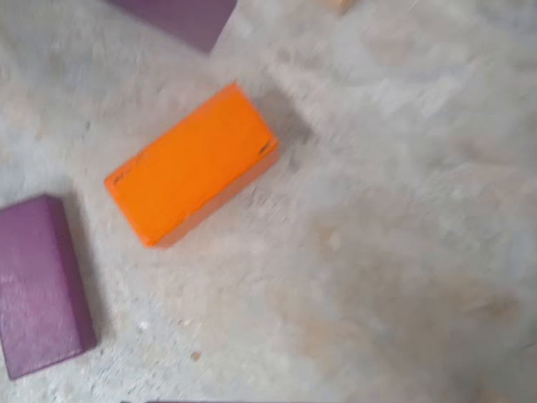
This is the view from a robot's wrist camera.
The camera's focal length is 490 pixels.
### How much is the width of the orange block at (201, 163)?
3.1 centimetres

### Roughly how long would you say the orange block at (201, 163) is?
5.8 centimetres

### Please tell me the depth of the orange block at (201, 163) as seen from the camera.
17.5 centimetres

